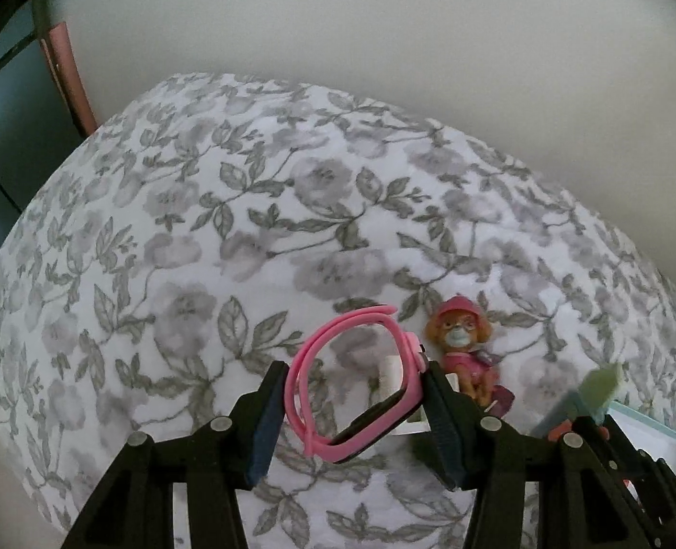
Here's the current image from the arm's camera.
From this vantage point, how far off is the spot at pixel (415, 531)?
14.2 cm.
Depth estimate for the spot at pixel (128, 232), please.
25.7 cm.
how far away is the spot at pixel (352, 192) from the camera in this shot
28.2 cm.
What's the camera depth reading for the spot at pixel (280, 492)?
15.7 cm.
